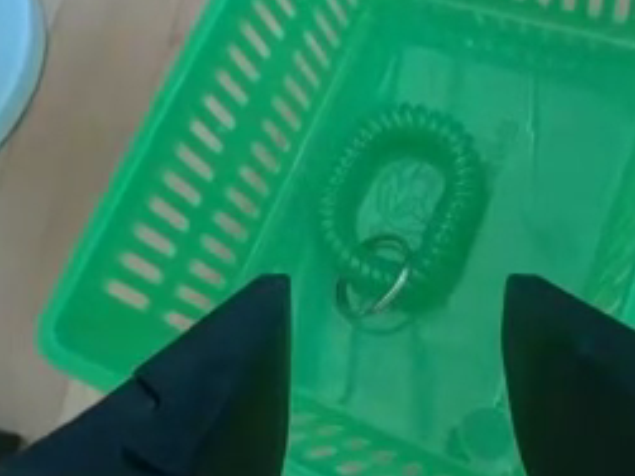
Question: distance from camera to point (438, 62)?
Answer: Roughly 23.4 centimetres

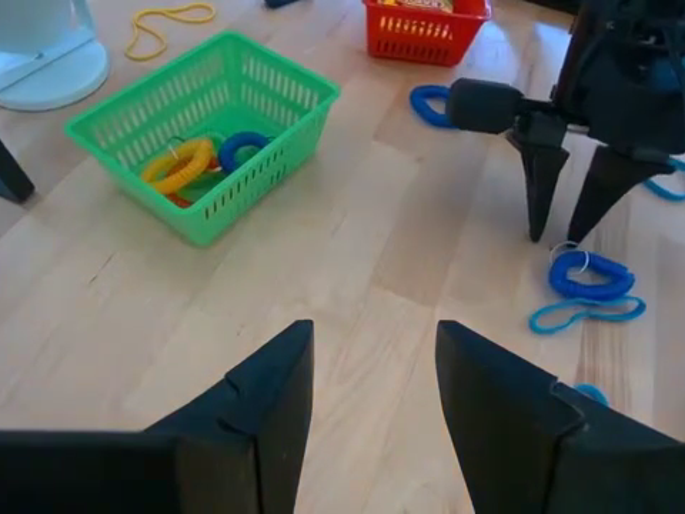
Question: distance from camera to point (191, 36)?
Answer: Roughly 44.5 centimetres

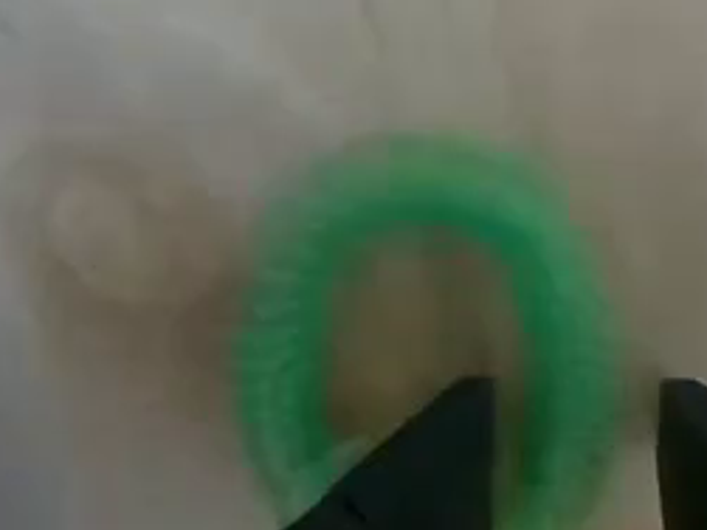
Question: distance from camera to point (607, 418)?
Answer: Roughly 10.6 centimetres

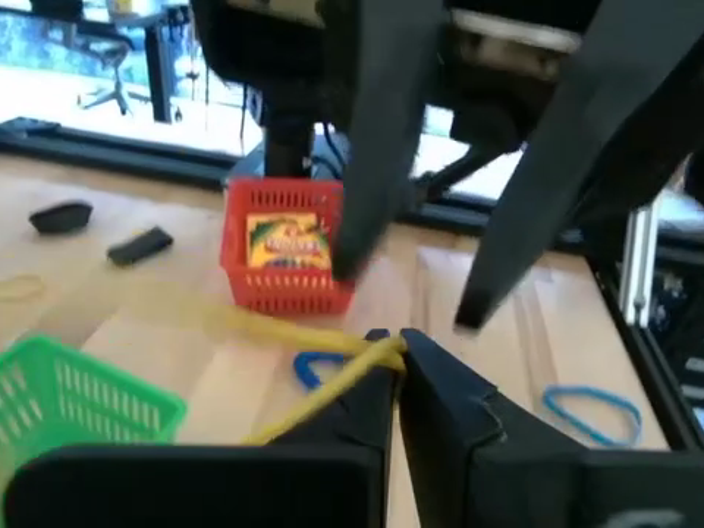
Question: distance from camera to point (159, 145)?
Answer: Roughly 61.5 centimetres

